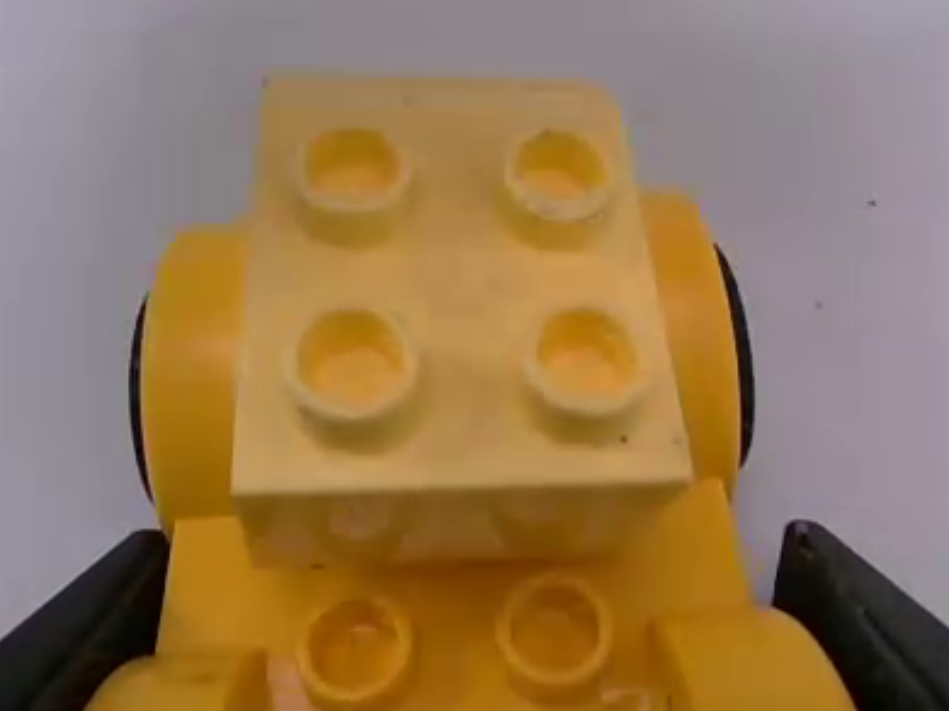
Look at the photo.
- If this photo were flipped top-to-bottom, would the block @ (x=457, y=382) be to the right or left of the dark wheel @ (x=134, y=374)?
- Right
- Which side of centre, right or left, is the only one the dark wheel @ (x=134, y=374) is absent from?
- Right
